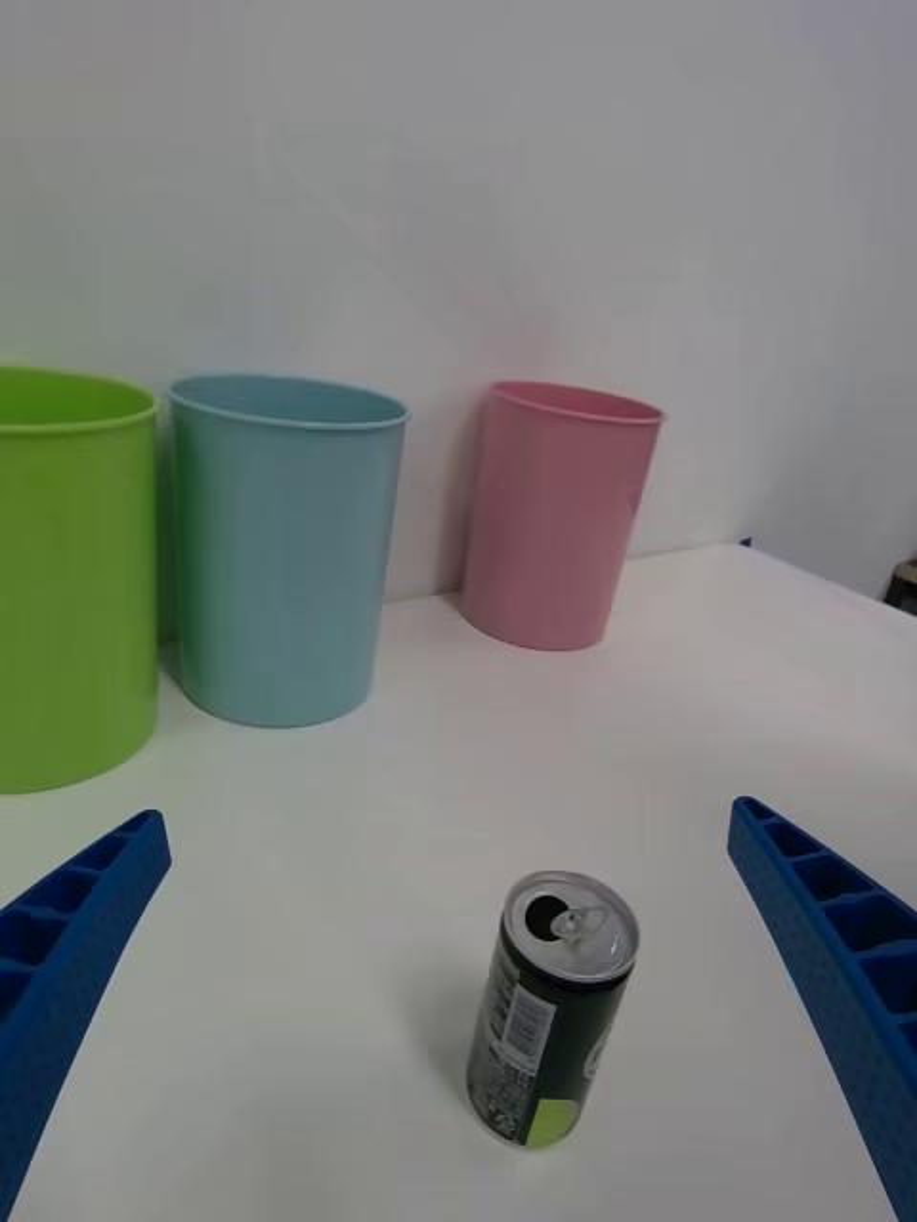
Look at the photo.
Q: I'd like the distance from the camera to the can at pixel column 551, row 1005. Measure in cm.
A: 26.9 cm
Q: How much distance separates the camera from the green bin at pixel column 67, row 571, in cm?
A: 40.8 cm
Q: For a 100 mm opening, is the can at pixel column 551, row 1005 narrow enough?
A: Yes
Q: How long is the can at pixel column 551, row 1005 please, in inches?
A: 4.5 in
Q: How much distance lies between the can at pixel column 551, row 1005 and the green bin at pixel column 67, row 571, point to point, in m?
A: 0.327 m
